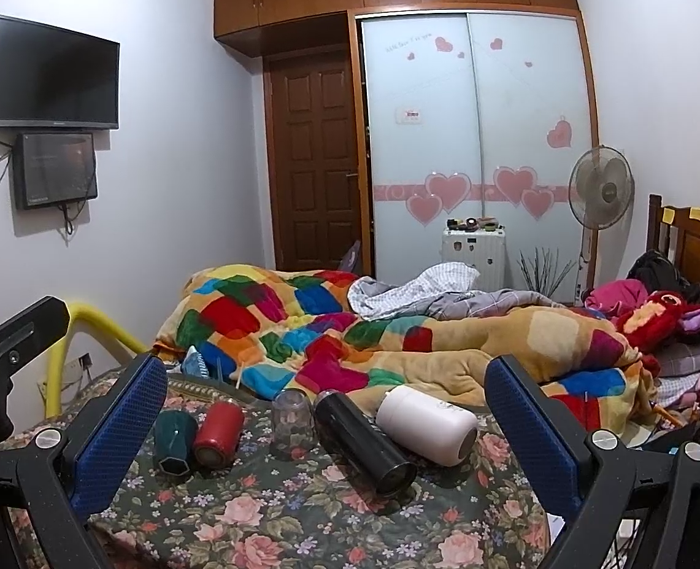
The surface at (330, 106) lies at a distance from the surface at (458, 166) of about 1.26 m.
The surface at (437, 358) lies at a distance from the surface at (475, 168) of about 1.66 m.
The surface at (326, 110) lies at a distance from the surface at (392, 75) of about 0.86 m.
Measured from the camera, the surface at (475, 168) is 2.18 m away.
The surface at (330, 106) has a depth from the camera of 2.83 m.
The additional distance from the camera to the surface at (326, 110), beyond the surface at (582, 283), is 0.92 m.
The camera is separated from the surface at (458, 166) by 2.20 m.
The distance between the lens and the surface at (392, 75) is 2.13 m.
